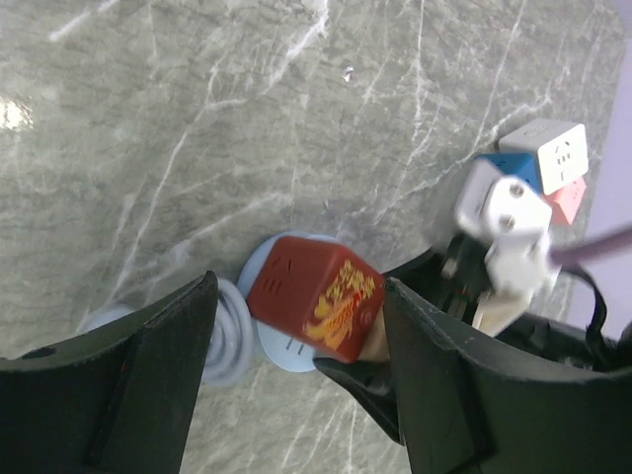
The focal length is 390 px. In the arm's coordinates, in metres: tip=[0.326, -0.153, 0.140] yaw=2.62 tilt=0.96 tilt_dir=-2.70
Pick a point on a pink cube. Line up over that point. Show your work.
Pink cube: pixel (565, 201)
Spot straight below the gripper: (181, 244)
Gap right in the image ≈ 0.434 m
Gap up in the image ≈ 0.022 m
Image right, in the arm's axes = (cos(yaw), sin(yaw)) = (cos(2.62), sin(2.62)) = (-0.867, 0.498)
Image up, in the arm's axes = (-sin(yaw), cos(yaw)) = (-0.498, -0.867)
Move = gap right × image right + gap up × image up = 0.434 × (-0.867, 0.498) + 0.022 × (-0.498, -0.867) = (-0.387, 0.197) m
Goal = tip + move = (0.326, -0.153) + (-0.387, 0.197) = (-0.061, 0.044) m
Distance to move = √((-0.387)² + 0.197²) = 0.434 m
Lined up to begin with (within 0.02 m)? 0.434 ≥ 0.02, so no
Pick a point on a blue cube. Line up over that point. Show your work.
Blue cube: pixel (520, 165)
Spot straight below the gripper: (181, 244)
Gap right in the image ≈ 0.316 m
Gap up in the image ≈ 0.060 m
Image right, in the arm's axes = (cos(yaw), sin(yaw)) = (cos(2.62), sin(2.62)) = (-0.867, 0.498)
Image up, in the arm's axes = (-sin(yaw), cos(yaw)) = (-0.498, -0.867)
Move = gap right × image right + gap up × image up = 0.316 × (-0.867, 0.498) + 0.060 × (-0.498, -0.867) = (-0.304, 0.105) m
Goal = tip + move = (0.326, -0.153) + (-0.304, 0.105) = (0.022, -0.048) m
Distance to move = √((-0.304)² + 0.105²) = 0.322 m
Lined up to begin with (within 0.02 m)? 0.322 ≥ 0.02, so no
